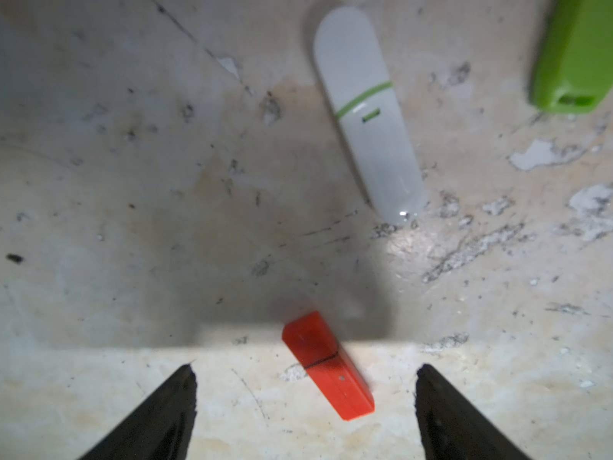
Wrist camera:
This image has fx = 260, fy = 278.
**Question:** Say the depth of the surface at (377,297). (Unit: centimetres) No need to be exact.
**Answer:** Around 10 cm.

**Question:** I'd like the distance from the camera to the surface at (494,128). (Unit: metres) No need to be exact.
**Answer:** It's about 0.08 m away.

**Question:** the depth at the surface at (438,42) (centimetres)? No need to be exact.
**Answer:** Roughly 7 cm.

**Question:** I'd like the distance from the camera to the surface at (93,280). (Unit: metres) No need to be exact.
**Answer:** I'd say 0.10 m.

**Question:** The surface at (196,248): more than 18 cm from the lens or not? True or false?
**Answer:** False

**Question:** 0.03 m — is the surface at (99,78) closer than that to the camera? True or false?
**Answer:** False

